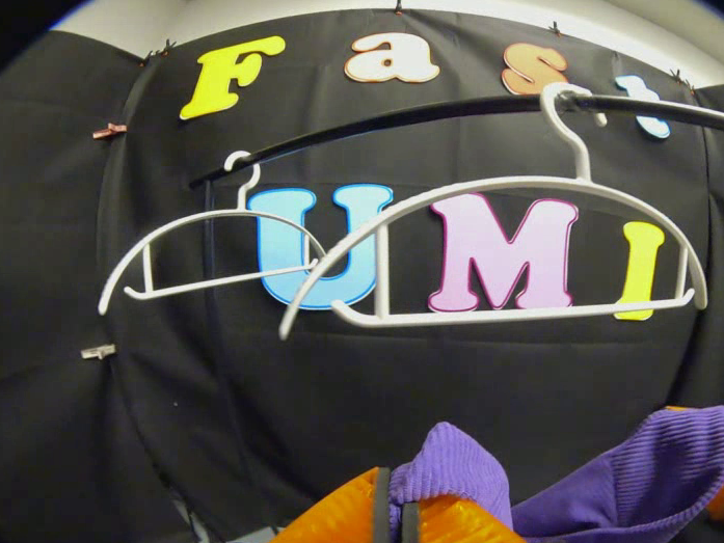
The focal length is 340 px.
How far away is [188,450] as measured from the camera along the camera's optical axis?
0.828 m

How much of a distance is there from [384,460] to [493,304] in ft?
1.833

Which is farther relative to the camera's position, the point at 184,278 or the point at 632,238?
the point at 184,278

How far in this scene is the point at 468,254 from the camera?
2.326 feet

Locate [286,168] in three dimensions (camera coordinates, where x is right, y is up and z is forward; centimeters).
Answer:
(-18.1, 27.9, 74.1)

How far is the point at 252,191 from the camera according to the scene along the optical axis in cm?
74.9

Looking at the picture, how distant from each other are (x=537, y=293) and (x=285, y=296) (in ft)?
1.936

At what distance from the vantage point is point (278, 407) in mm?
796

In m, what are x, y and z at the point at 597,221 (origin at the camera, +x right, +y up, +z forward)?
(0.547, 0.156, 0.635)

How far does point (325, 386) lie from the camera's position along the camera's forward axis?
2.544ft

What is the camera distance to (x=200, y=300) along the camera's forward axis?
2.573ft

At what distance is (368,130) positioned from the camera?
0.274m

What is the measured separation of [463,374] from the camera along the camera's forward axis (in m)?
0.713

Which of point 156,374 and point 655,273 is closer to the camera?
point 655,273

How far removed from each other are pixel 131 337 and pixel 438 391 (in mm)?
893

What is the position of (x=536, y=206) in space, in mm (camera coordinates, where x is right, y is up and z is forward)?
(387, 181, 666)

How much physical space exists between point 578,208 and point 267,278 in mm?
750

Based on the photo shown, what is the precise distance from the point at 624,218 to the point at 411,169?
1.781 ft

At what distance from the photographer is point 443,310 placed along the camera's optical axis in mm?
733

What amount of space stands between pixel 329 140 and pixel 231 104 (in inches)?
25.65
